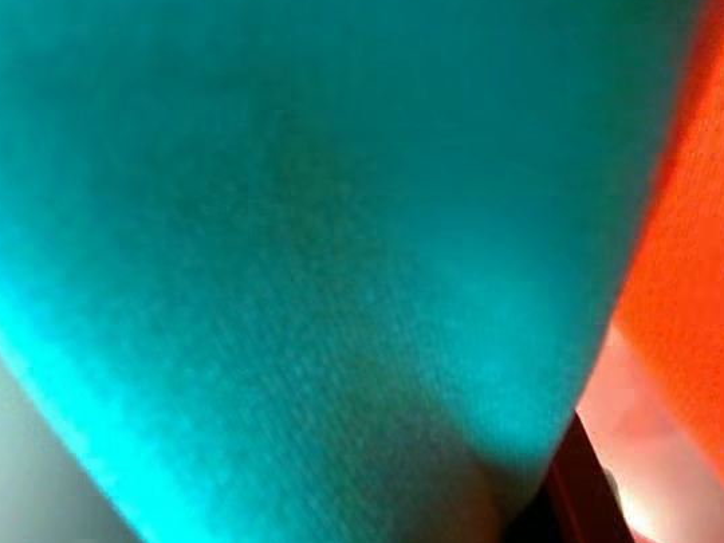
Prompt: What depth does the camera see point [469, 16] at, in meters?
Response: Estimated at 0.06 meters.

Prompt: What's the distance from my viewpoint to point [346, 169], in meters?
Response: Approximately 0.06 meters.

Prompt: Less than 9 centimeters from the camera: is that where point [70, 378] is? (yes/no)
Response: yes

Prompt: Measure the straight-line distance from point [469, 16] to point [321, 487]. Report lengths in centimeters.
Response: Approximately 5 centimeters.

